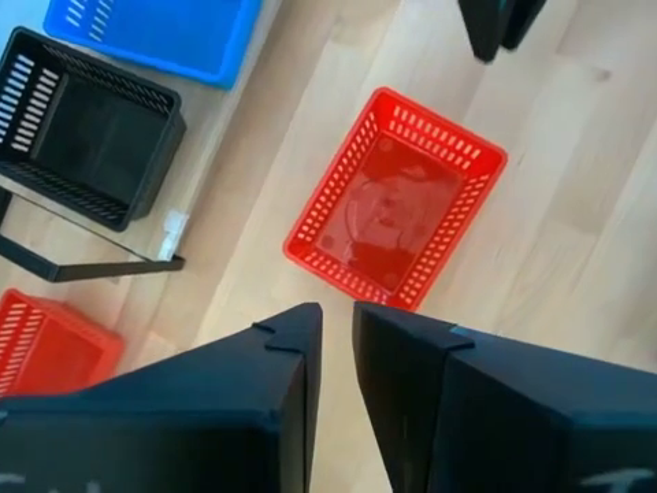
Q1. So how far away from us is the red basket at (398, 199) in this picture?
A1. Roughly 41.4 centimeters.

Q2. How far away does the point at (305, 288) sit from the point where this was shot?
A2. Roughly 42.3 centimeters.

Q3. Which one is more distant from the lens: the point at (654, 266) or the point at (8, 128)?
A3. The point at (654, 266).

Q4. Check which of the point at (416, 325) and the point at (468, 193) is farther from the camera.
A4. The point at (468, 193).

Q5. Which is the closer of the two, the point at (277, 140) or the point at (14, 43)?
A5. The point at (14, 43).

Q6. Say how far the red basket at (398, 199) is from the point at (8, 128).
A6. Roughly 34.5 centimeters.

